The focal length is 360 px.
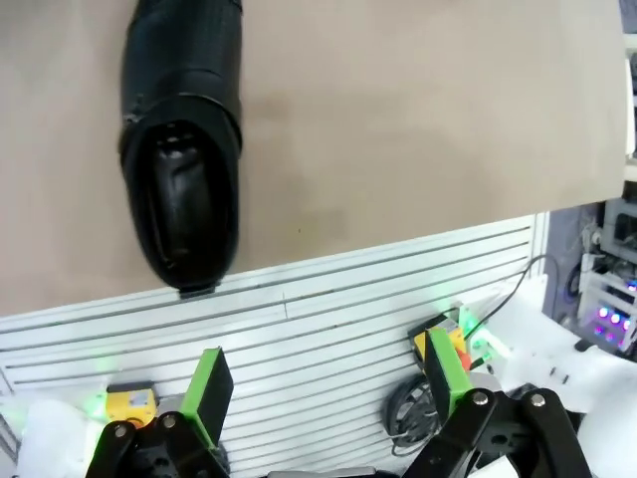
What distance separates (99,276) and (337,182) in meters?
0.232

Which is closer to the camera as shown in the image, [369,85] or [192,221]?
[192,221]

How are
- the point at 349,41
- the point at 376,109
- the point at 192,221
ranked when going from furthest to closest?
the point at 376,109 → the point at 349,41 → the point at 192,221

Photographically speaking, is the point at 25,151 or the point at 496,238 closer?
the point at 25,151

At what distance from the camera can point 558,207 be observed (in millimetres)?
437

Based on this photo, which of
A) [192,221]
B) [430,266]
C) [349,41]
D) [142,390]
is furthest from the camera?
[430,266]

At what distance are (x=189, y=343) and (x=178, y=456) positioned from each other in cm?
41.7

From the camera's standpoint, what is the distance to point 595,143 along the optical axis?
42.9 centimetres

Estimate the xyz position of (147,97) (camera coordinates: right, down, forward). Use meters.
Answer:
(-0.101, -0.087, 0.184)

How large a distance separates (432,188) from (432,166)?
0.075ft

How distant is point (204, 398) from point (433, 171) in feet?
1.017

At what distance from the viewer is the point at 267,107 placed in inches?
11.12

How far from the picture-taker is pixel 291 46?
27.1 cm

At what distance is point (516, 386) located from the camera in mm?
569

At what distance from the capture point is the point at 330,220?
33.3 centimetres

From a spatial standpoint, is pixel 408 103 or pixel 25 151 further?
pixel 408 103

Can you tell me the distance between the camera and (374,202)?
1.120 ft

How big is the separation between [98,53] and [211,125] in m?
0.152

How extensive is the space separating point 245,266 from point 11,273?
232mm

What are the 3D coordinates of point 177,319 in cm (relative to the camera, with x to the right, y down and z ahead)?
(-19.1, 10.0, 45.5)

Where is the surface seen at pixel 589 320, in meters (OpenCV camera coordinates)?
(2.000, 0.557, 2.116)

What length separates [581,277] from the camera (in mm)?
1994

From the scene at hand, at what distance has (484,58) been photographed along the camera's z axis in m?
0.328
